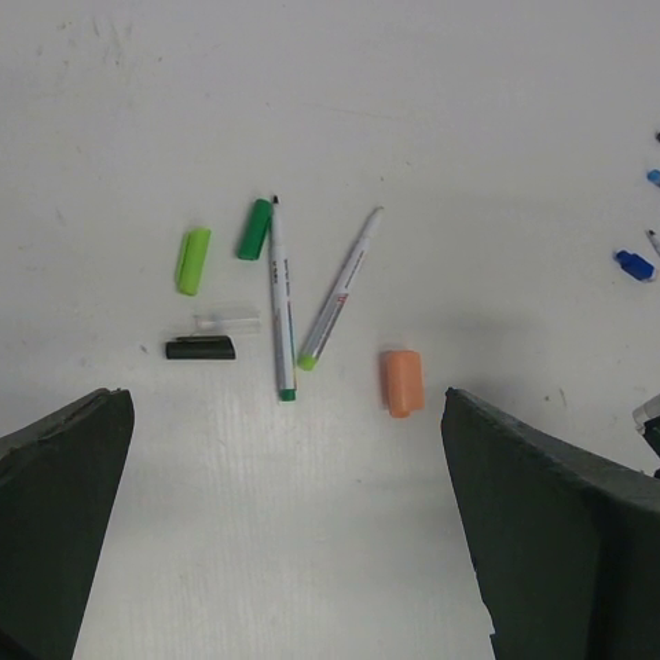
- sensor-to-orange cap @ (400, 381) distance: 354 millimetres
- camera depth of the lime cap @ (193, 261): 326 millimetres
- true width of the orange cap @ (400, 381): 26 millimetres
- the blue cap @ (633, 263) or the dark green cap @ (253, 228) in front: The dark green cap
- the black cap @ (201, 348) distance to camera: 320 millimetres
